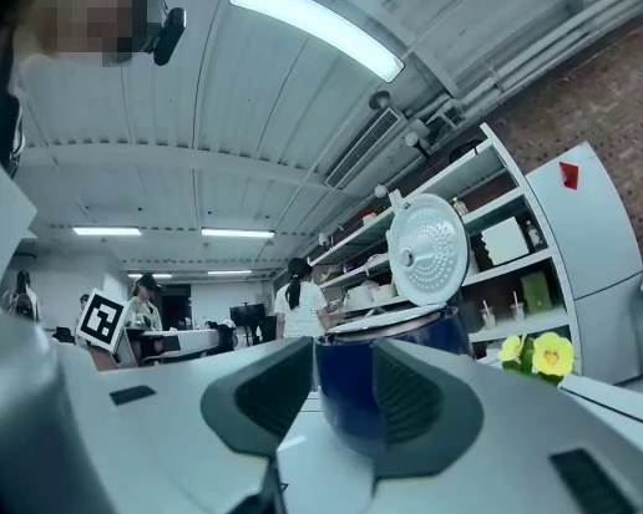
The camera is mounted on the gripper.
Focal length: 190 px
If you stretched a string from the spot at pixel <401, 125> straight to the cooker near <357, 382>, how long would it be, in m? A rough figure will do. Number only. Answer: 2.1
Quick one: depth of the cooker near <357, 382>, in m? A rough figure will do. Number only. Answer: 0.2
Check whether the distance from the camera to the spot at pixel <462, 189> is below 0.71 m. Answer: No
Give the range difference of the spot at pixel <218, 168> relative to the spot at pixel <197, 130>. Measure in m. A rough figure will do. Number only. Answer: 0.4
